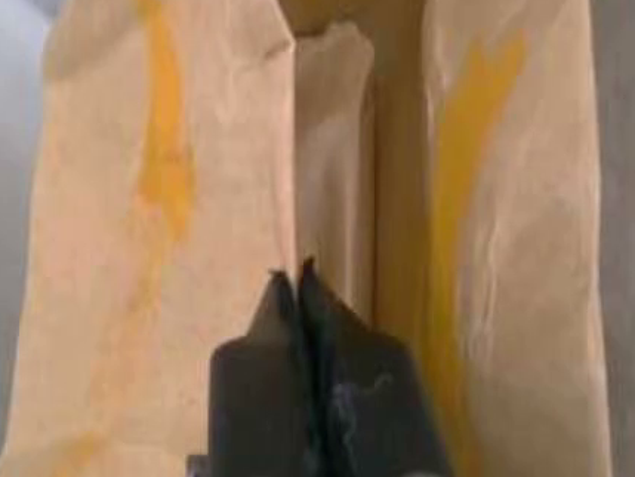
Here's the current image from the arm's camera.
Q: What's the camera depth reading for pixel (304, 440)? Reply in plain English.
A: Roughly 10.5 centimetres from the viewpoint.
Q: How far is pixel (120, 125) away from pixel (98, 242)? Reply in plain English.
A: Roughly 2.1 centimetres.
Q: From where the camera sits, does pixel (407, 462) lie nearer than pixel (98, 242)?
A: yep
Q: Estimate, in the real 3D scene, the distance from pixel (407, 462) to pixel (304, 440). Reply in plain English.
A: Best guess: 1.5 centimetres.
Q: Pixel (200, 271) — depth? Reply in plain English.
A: Approximately 15.1 centimetres.
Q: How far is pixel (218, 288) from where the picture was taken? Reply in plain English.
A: 14.8 centimetres.
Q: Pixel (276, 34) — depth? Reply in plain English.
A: It's roughly 14.5 centimetres from the lens.
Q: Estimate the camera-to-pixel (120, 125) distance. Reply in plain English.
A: It's 16.6 centimetres away.
